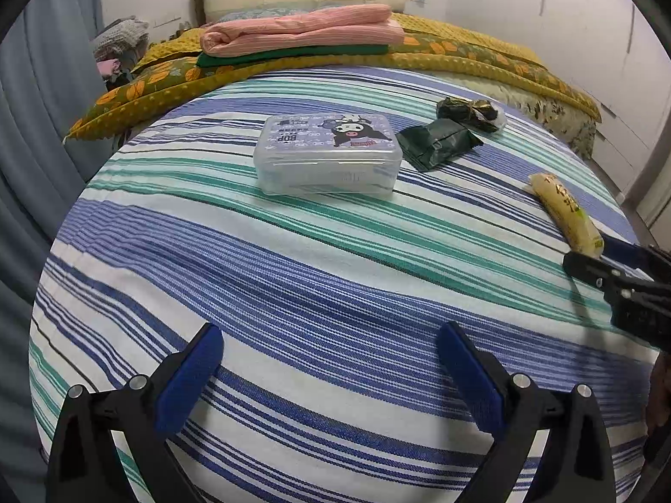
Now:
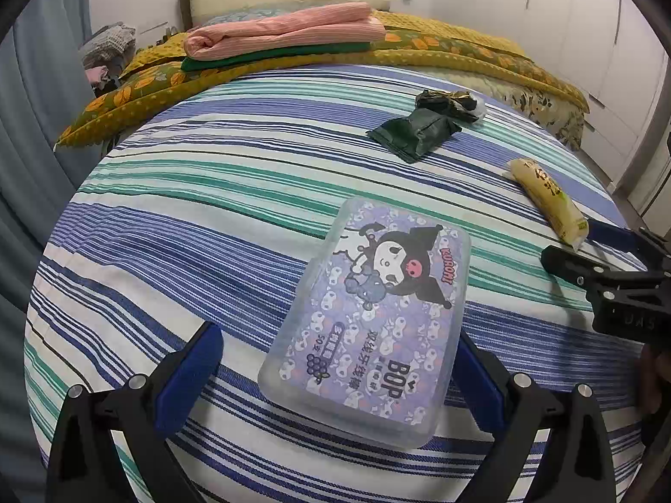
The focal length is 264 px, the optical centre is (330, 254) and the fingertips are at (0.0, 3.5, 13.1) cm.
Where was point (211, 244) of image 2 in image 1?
[227, 251]
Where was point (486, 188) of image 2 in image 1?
[506, 202]
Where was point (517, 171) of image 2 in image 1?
[538, 185]
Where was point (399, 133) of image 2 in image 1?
[416, 141]
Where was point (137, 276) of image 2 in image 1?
[148, 279]
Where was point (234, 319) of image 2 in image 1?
[240, 323]
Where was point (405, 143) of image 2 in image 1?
[422, 151]
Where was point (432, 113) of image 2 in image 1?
[454, 123]
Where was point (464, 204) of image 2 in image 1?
[485, 218]
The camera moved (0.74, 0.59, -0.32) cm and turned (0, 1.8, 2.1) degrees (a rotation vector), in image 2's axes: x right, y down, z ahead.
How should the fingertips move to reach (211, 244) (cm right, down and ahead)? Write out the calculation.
Match in image 1: (227, 251)
Lens distortion: too large to triangulate
Estimated depth ≈ 14.3 cm
Right of the camera ≈ -7.0 cm
Down from the camera ≈ -0.6 cm
From the fingertips = (right, down, depth) − fingertips = (-7.0, -0.6, 14.3) − (0.0, 3.5, 13.1) = (-7.0, -4.1, 1.2) cm
Would the fingertips close on that exact spot? no
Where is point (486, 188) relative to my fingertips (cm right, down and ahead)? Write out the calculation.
Match in image 1: (506, 202)
Lens distortion: too large to triangulate
Estimated depth ≈ 17.9 cm
Right of the camera ≈ 12.4 cm
Down from the camera ≈ -5.3 cm
From the fingertips = (right, down, depth) − fingertips = (12.4, -5.3, 17.9) − (0.0, 3.5, 13.1) = (12.4, -8.8, 4.8) cm
Would the fingertips close on that exact spot? no
